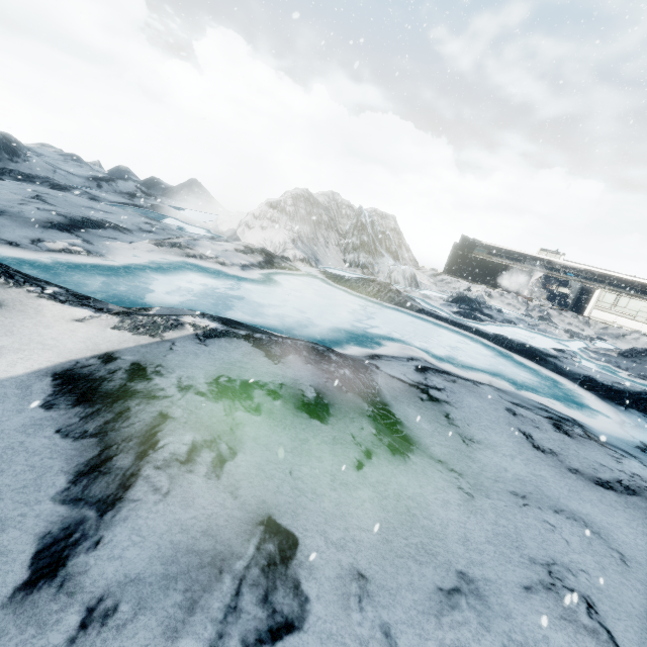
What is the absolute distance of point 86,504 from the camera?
107 inches

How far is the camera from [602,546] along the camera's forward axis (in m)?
4.10

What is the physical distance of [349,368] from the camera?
616 centimetres

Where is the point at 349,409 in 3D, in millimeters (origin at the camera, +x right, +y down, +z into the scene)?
(402, 1346, 5039)

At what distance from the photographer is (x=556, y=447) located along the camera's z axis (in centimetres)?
612

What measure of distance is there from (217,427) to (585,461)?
21.3ft

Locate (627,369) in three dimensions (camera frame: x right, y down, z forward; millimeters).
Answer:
(15333, 2322, 16328)

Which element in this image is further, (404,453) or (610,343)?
(610,343)

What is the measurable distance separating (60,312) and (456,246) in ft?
127

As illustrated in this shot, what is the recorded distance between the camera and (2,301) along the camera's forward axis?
498 centimetres

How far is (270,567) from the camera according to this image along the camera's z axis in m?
2.59

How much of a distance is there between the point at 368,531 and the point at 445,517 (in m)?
1.11

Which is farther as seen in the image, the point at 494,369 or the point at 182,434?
the point at 494,369

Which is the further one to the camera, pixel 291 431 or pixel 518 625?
pixel 291 431

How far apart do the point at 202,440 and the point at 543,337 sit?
22.7 m

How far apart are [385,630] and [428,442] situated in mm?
3213

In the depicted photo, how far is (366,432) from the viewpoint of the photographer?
15.5 feet

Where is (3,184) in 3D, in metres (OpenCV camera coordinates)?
(-17.93, -7.79, 18.12)

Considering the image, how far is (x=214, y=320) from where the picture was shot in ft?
20.2

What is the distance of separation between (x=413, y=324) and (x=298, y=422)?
38.5ft

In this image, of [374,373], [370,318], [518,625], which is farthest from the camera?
[370,318]

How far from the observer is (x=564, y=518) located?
4.41 meters

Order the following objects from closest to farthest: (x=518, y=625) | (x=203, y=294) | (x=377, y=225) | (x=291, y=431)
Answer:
1. (x=518, y=625)
2. (x=291, y=431)
3. (x=203, y=294)
4. (x=377, y=225)
